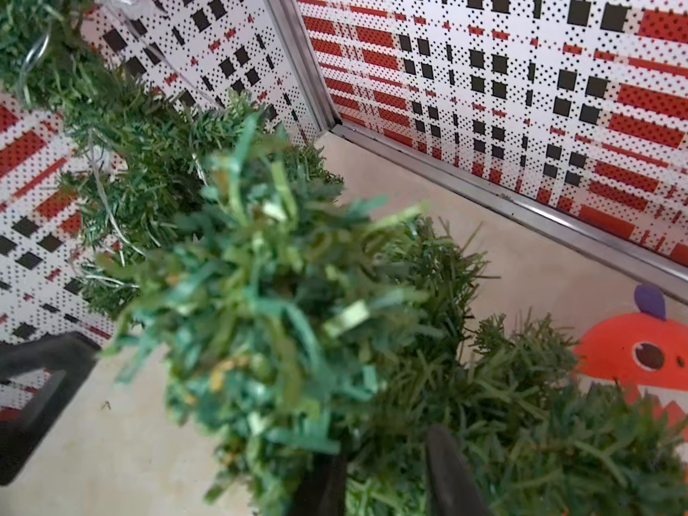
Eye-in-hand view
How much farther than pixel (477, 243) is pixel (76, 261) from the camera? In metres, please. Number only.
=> 0.077
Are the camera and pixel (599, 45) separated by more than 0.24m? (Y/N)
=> Y
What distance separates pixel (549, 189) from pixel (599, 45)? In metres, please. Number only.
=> 0.211
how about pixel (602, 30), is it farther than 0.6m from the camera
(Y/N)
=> N
